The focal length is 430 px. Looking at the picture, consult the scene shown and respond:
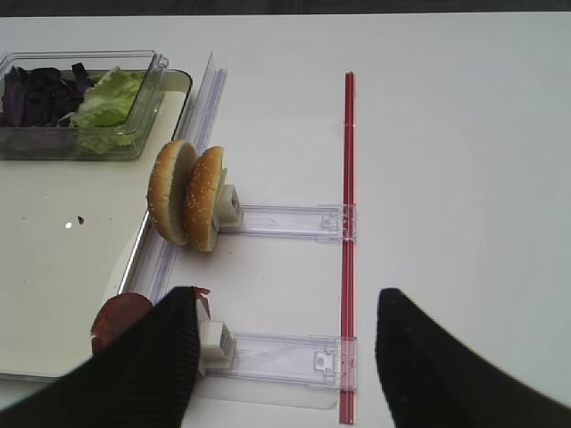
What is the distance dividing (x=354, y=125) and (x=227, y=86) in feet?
0.56

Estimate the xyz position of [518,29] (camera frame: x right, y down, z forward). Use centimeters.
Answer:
(30.7, -22.7, 58.4)

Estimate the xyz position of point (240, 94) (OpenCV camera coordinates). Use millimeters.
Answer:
(-58, -130, 533)

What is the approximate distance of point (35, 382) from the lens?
13.15 inches

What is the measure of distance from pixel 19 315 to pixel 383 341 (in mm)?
385

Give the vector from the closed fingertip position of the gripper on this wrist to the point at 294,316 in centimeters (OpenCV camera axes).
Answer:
(0.6, 7.0, 23.6)

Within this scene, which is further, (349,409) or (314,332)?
(314,332)

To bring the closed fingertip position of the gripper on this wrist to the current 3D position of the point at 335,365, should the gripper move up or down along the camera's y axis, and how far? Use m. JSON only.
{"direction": "down", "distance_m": 0.100}

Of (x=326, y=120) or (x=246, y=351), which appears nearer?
(x=246, y=351)

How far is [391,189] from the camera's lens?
1.406 feet

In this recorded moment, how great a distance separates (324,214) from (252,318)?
0.395 feet

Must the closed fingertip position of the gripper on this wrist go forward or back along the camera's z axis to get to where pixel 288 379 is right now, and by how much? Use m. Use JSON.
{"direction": "forward", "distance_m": 0.208}

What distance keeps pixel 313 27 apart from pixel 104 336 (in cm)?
48.9

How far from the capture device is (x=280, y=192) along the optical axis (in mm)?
436

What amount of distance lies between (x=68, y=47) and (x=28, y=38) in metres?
0.07

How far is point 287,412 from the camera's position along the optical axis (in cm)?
31.7

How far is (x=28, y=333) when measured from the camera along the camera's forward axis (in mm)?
363

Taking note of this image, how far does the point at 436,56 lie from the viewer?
55.9 centimetres

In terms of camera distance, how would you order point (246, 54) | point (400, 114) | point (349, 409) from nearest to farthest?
point (349, 409), point (400, 114), point (246, 54)

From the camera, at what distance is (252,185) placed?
0.44 m

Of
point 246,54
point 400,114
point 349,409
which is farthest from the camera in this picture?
point 246,54

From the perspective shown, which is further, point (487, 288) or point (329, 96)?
point (329, 96)

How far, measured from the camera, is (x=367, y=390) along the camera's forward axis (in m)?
0.09

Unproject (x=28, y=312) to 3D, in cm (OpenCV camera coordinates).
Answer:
(-22.2, 9.6, 37.5)

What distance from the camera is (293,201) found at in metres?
0.43

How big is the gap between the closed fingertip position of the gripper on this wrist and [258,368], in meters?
0.24

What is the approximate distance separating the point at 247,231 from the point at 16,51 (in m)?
0.46
